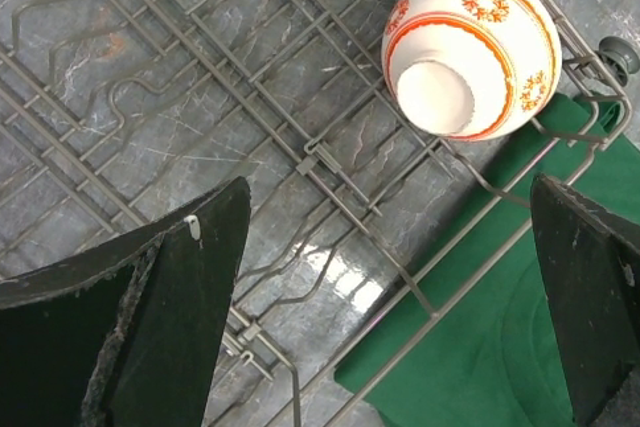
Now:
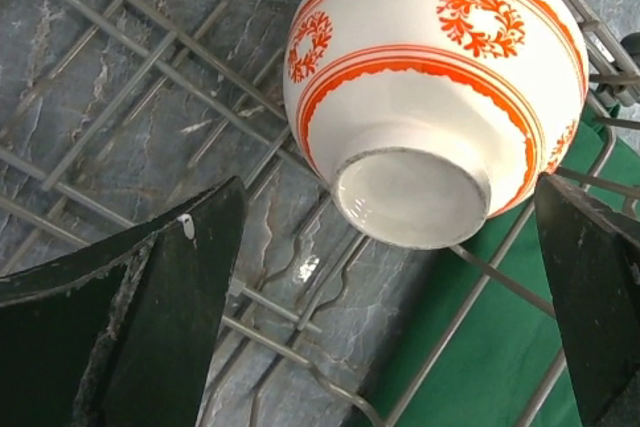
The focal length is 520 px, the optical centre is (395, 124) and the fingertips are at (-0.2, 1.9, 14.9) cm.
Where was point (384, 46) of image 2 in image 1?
[431, 12]
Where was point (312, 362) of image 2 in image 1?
[373, 236]
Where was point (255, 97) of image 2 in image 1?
[367, 57]
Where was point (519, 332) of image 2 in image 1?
[520, 251]
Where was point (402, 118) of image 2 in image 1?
[435, 48]
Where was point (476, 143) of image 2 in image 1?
[473, 66]
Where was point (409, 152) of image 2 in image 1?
[435, 63]
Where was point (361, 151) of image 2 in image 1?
[412, 62]
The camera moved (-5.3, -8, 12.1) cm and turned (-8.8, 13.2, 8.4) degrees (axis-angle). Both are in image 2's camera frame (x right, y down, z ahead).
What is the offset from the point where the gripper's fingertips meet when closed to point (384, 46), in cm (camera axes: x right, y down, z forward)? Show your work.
In image 1: (431, 12)
Lens distortion: small
Without the rotation = (431, 12) rotated by (8.8, -13.2, -8.4) degrees = (285, -73)
Shift in y = -73 - 46 = -119 px
Pixels from centre = -73 - 124 = -197 px
Depth = (focal length * move down - pixels from centre * move ahead) / shift = (520 * (-8) - (-197) * 12.1) / (-119) = (-4160 - (-2383.7)) / (-119) = -1776.3 / (-119) = 14.9 cm
Right of the camera = (x - centre x) * depth / focal length = (384 - 395) * 14.9 / 520 = -0.3 cm
Down from the camera = (y - centre y) * depth / focal length = (46 - 124) * 14.9 / 520 = -2.2 cm
From the fingertips = (right, down, depth) - fingertips = (-0.3, -2.2, 14.9) - (-0.2, 1.9, 14.9) = (-0.1, -4.1, 0.0) cm
Between the fingers? no
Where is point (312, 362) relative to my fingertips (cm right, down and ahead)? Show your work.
In image 1: (373, 236)
Lens distortion: small
Without the rotation = (373, 236) rotated by (8.8, -13.2, -8.4) degrees = (263, 168)
Shift in y = 168 - 362 = -194 px
Pixels from centre = 168 - 124 = 44 px
Depth = (focal length * move down - pixels from centre * move ahead) / shift = (520 * (-8) - 44 * 12.1) / (-194) = (-4160 - 532.4) / (-194) = -4692.4 / (-194) = 24.2 cm
Right of the camera = (x - centre x) * depth / focal length = (312 - 395) * 24.2 / 520 = -3.9 cm
Down from the camera = (y - centre y) * depth / focal length = (362 - 124) * 24.2 / 520 = 11.1 cm
From the fingertips = (right, down, depth) - fingertips = (-3.9, 11.1, 24.2) - (-0.2, 1.9, 14.9) = (-3.7, 9.2, 9.3) cm
Between the fingers? no
